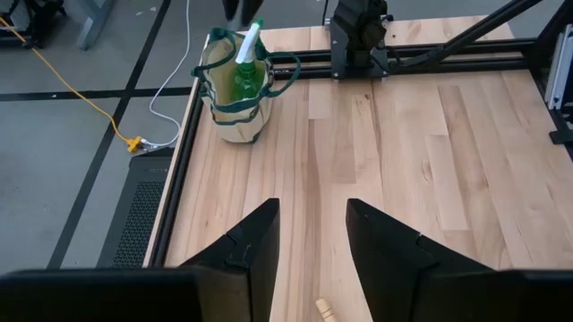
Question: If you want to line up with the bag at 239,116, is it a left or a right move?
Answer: left

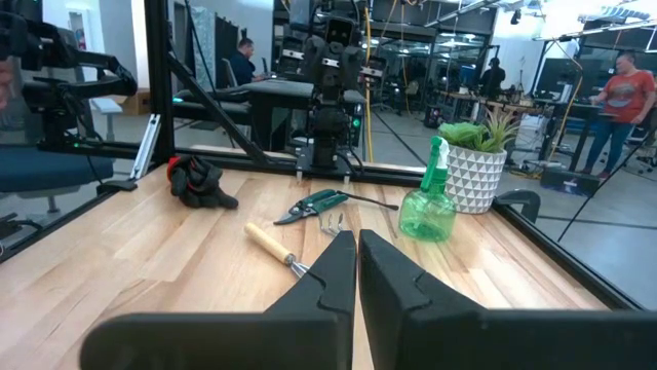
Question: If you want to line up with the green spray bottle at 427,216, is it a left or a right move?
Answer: right

